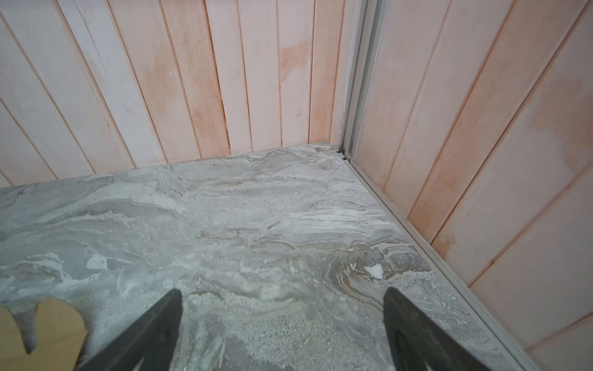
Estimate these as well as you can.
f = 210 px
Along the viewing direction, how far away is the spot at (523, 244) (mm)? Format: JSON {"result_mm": 220}
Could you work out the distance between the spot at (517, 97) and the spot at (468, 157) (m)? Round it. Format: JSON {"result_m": 0.07}
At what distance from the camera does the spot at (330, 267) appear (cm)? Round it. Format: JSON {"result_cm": 26}
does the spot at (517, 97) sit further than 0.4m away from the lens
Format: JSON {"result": false}
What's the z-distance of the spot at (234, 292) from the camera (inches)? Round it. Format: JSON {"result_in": 9}
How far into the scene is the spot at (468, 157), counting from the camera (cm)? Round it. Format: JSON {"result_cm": 26}
